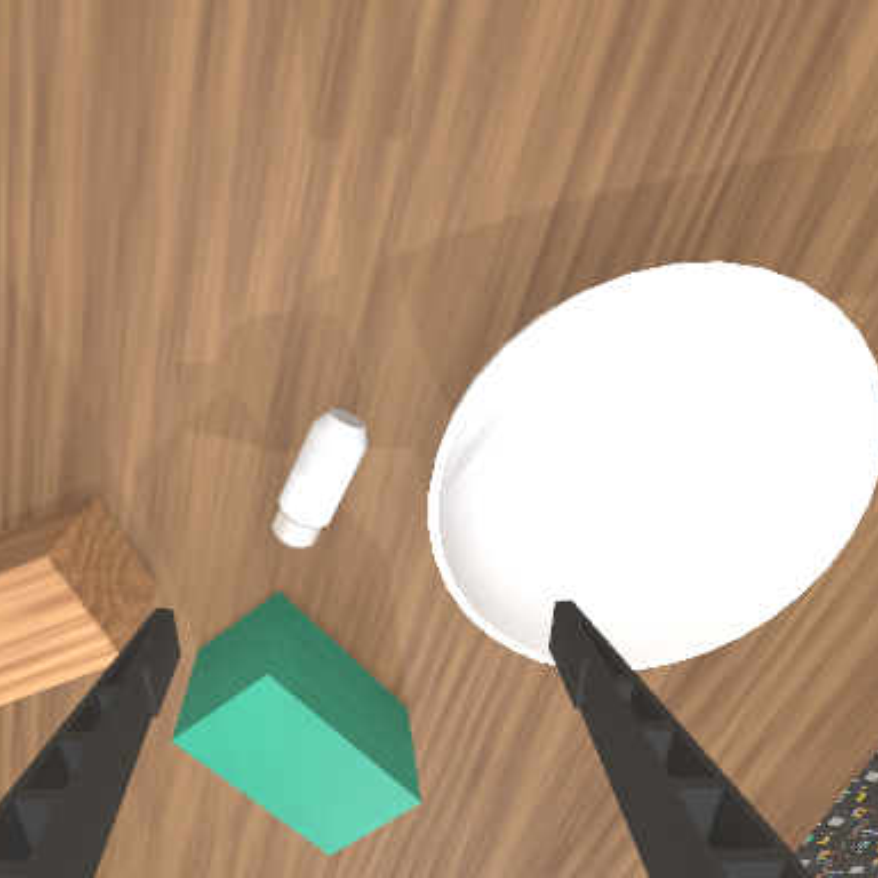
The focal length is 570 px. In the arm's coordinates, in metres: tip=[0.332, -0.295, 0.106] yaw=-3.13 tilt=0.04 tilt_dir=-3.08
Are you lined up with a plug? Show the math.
Plug: pixel (318, 476)
Going straight down, the gripper lands at: (352, 467)
Error right in the image ≈ -0.012 m
Error up in the image ≈ -0.002 m
Image right, in the arm's axes = (cos(yaw), sin(yaw)) = (cos(-3.13), sin(-3.13)) = (-1.000, -0.012)
Image up, in the arm's axes = (-sin(yaw), cos(yaw)) = (0.012, -1.000)
Move = error right * image right + error up * image up = -0.012 * (-1.000, -0.012) + (-0.002) * (0.012, -1.000) = (0.012, 0.002) m
New position = tip + move = (0.332, -0.295) + (0.012, 0.002) = (0.344, -0.293) m
Length of the move = sqrt(0.012^2 + 0.002^2) = 0.012 m
Lined up (within 0.02 m)? 0.012 < 0.02, so yes
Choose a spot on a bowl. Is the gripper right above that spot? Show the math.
Bowl: pixel (659, 463)
Going straight down, the gripper lands at: (352, 467)
Error right in the image ≈ 0.123 m
Error up in the image ≈ -0.009 m
Image right, in the arm's axes = (cos(yaw), sin(yaw)) = (cos(-3.13), sin(-3.13)) = (-1.000, -0.012)
Image up, in the arm's axes = (-sin(yaw), cos(yaw)) = (0.012, -1.000)
Move = error right * image right + error up * image up = 0.123 * (-1.000, -0.012) + (-0.009) * (0.012, -1.000) = (-0.123, 0.008) m
New position = tip + move = (0.332, -0.295) + (-0.123, 0.008) = (0.209, -0.287) m
Length of the move = sqrt((-0.123)^2 + 0.008^2) = 0.123 m
Lined up (within 0.02 m)? 0.123 >= 0.02, so no
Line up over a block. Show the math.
Block: pixel (300, 728)
Going straight down, the gripper lands at: (352, 467)
Error right in the image ≈ -0.023 m
Error up in the image ≈ -0.095 m
Image right, in the arm's axes = (cos(yaw), sin(yaw)) = (cos(-3.13), sin(-3.13)) = (-1.000, -0.012)
Image up, in the arm's axes = (-sin(yaw), cos(yaw)) = (0.012, -1.000)
Move = error right * image right + error up * image up = -0.023 * (-1.000, -0.012) + (-0.095) * (0.012, -1.000) = (0.022, 0.095) m
New position = tip + move = (0.332, -0.295) + (0.022, 0.095) = (0.354, -0.200) m
Length of the move = sqrt(0.022^2 + 0.095^2) = 0.098 m
Lined up to begin with (within 0.02 m)? 0.098 >= 0.02, so no
